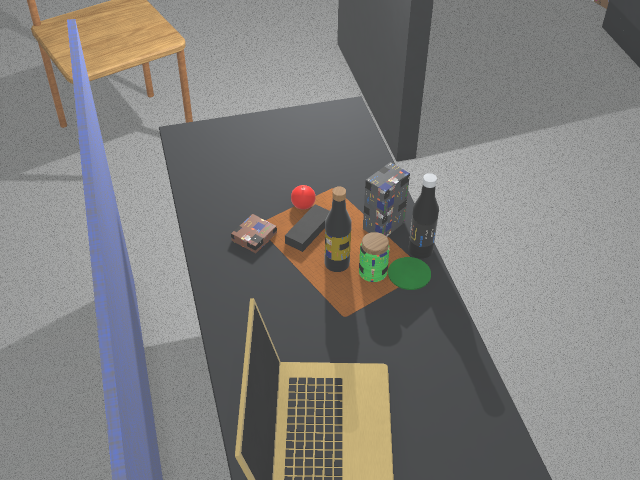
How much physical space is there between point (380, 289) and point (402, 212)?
8.89 inches

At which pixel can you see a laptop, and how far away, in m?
[311,416], 1.709 m

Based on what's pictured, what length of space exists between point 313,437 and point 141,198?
1.65 metres

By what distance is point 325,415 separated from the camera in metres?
1.71

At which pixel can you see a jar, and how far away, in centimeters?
[374, 257], 191.4 centimeters

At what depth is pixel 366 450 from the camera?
1656mm

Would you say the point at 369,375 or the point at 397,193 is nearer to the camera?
the point at 369,375

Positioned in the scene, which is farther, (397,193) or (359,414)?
(397,193)

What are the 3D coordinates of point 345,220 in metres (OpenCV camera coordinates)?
(0.057, -0.044, 1.898)

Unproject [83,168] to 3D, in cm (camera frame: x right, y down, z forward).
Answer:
(-47.8, -14.4, 171.0)

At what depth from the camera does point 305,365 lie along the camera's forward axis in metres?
1.80

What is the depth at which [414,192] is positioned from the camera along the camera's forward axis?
312.5cm

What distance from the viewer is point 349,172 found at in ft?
7.40

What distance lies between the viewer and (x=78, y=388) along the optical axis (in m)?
2.51

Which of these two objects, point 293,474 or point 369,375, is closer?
point 293,474

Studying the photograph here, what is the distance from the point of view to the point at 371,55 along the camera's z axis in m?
3.32

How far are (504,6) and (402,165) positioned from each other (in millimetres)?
1305

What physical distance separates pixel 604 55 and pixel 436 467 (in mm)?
2681

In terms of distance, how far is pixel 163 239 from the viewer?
294.7cm
